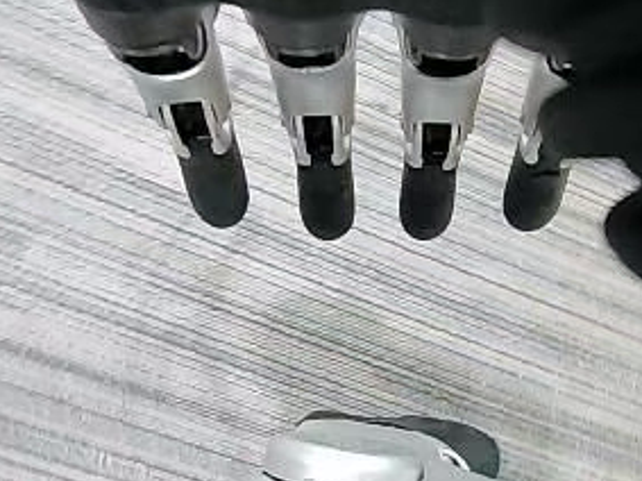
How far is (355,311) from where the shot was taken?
2.055 feet

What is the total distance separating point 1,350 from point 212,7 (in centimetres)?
55.8

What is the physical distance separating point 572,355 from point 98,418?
0.437m

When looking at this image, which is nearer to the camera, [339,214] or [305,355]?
[339,214]

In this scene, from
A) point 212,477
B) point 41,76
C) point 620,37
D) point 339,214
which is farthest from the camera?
point 41,76

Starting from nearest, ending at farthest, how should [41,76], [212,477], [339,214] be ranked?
[339,214] < [212,477] < [41,76]

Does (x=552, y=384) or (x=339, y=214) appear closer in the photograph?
(x=339, y=214)

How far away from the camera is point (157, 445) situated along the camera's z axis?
0.589m

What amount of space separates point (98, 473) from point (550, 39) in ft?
1.952

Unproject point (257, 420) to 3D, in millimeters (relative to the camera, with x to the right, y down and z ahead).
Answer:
(-56, 160, 600)

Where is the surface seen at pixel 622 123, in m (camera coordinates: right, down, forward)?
(0.032, -0.012, 0.071)

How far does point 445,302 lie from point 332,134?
0.479m

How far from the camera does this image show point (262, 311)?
619mm

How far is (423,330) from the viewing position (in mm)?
628

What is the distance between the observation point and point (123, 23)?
0.110 m

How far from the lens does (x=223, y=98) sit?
15.3 centimetres

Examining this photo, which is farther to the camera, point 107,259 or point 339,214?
point 107,259

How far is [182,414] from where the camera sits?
59.6 centimetres

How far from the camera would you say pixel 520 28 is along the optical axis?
6.9 cm

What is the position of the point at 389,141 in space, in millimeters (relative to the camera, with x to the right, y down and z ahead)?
(66, -92, 663)

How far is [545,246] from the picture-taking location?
654 millimetres

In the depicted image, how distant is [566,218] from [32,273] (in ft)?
1.604

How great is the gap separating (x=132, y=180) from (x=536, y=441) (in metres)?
0.439
